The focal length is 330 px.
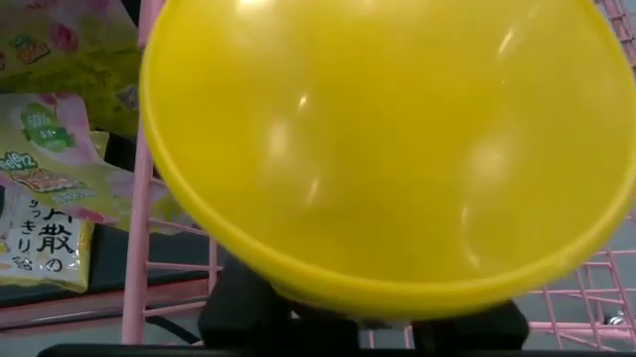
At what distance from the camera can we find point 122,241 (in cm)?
38.6

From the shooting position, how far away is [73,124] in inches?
7.97

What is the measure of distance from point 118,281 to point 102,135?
0.168 m

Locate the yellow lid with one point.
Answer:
(387,149)

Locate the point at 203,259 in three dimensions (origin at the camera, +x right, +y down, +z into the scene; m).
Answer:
(-0.127, 0.091, 0.363)

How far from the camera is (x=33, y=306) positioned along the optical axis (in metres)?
0.395

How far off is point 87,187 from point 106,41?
119 millimetres

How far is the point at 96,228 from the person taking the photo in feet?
1.295

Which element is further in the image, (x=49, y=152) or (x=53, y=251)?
(x=53, y=251)

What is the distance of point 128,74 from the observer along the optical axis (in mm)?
295

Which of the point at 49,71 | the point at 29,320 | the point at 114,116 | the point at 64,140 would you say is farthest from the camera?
the point at 29,320

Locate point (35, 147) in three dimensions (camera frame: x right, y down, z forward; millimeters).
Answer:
(-193, -21, 222)

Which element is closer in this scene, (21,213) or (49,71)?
(49,71)

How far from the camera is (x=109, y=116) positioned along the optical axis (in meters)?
0.336

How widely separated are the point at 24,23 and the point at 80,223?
0.224 m

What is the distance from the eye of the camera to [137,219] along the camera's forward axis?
142 mm

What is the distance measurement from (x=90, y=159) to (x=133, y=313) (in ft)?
0.432

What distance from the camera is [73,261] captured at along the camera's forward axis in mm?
375
